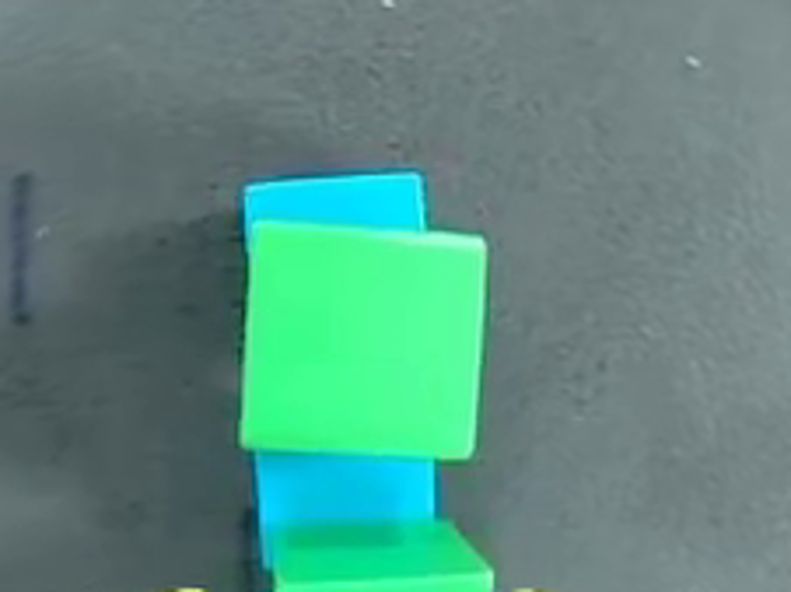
Q1. To grasp the green cube located at (x=365, y=324), what opening width is needed?
A: 0.020 meters
B: 0.030 meters
A1. B

